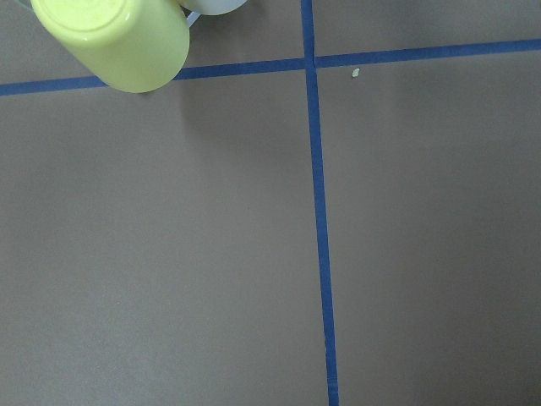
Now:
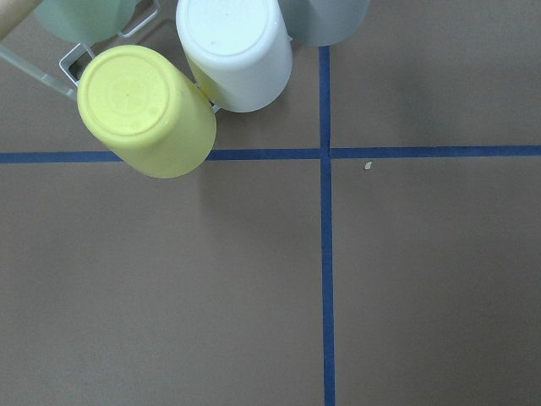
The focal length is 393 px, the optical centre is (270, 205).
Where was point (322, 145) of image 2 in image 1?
[306, 55]
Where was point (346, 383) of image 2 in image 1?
[342, 294]
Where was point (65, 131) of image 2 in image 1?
[35, 59]
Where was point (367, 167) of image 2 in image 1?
[355, 75]
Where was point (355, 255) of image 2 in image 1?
[346, 167]
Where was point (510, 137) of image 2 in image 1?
[504, 32]
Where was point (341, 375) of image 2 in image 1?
[338, 286]
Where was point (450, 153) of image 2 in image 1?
[441, 53]
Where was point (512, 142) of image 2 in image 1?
[506, 37]
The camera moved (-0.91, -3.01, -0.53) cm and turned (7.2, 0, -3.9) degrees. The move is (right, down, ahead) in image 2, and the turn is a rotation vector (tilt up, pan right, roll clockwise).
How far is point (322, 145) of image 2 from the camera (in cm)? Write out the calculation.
Same point in image 1: (306, 55)
Lens distortion: small
Corrected for the turn = (306, 55) rotated by (-7.2, 0, 3.9) degrees = (313, 112)
Shift in y = 112 - 145 = -33 px
Pixels from centre = 112 - 205 = -93 px
Depth = (focal length · move down - pixels from centre · move ahead) / shift = (393 · (-3.01) - (-93) · (-0.53)) / (-33) = (-1182.93 - 49.29) / (-33) = -1232.22 / (-33) = 37.3 cm
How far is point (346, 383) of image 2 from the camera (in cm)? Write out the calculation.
Same point in image 1: (342, 294)
Lens distortion: small
Corrected for the turn = (342, 294) rotated by (-7.2, 0, 3.9) degrees = (337, 353)
Shift in y = 353 - 383 = -30 px
Pixels from centre = 353 - 205 = 148 px
Depth = (focal length · move down - pixels from centre · move ahead) / shift = (393 · (-3.01) - 148 · (-0.53)) / (-30) = (-1182.93 - (-78.44)) / (-30) = -1104.49 / (-30) = 36.8 cm
